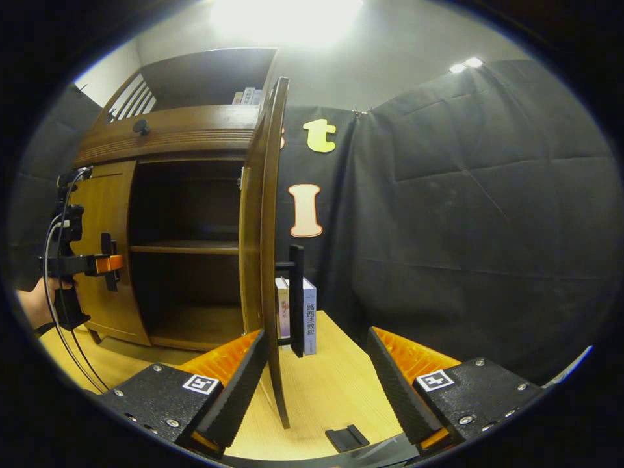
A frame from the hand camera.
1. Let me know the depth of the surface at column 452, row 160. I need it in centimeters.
Around 65.5cm.
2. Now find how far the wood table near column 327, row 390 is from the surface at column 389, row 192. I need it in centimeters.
Around 95.7cm.
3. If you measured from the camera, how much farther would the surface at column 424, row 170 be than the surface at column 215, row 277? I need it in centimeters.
Around 10.6cm.
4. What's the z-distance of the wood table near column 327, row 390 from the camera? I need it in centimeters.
Around 37.7cm.
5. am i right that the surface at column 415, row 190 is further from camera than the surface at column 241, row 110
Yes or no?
Yes.
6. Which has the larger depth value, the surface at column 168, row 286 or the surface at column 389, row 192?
The surface at column 389, row 192.
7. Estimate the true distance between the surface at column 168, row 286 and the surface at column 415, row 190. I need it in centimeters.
Around 111.5cm.
